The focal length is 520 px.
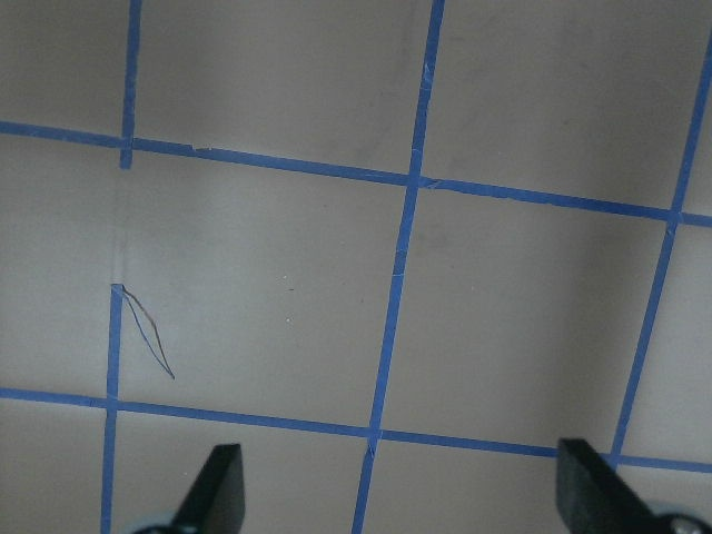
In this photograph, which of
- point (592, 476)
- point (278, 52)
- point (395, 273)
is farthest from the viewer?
point (395, 273)

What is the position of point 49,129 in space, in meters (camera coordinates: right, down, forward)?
(-0.258, -0.117, 0.432)

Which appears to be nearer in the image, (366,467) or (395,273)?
(395,273)

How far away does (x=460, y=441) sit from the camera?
499 mm

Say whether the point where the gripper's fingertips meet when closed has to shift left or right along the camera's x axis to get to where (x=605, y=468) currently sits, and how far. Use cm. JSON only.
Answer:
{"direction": "right", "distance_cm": 4.8}

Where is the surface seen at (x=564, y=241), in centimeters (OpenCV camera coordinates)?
(18.6, -2.4, 46.2)

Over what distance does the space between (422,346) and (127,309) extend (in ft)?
0.88

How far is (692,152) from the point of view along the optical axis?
450 mm

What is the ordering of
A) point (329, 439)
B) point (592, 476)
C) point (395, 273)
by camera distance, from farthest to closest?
1. point (329, 439)
2. point (395, 273)
3. point (592, 476)

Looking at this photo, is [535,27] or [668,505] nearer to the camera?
[535,27]

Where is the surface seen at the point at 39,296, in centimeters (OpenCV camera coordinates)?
(-28.3, 2.5, 45.9)

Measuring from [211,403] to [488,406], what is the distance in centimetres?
26.2

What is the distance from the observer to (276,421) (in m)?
0.49

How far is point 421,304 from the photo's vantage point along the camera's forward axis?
0.47m

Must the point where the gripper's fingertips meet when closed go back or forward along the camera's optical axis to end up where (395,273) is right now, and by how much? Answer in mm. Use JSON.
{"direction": "forward", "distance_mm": 303}

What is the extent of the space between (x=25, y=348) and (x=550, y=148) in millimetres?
501

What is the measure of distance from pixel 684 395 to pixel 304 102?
1.475 ft

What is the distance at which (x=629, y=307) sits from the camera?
0.48 meters

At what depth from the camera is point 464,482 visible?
507 mm

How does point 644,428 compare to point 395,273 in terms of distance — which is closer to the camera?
point 395,273

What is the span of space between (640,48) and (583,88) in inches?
2.21

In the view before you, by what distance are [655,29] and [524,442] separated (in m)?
0.39

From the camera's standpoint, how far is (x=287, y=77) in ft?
1.41

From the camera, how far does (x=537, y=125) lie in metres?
0.44

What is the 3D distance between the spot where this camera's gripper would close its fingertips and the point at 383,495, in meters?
0.39

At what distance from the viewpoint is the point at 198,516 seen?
11.0 cm

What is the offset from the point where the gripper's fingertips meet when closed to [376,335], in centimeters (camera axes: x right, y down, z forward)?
(0.5, 0.4, 31.5)
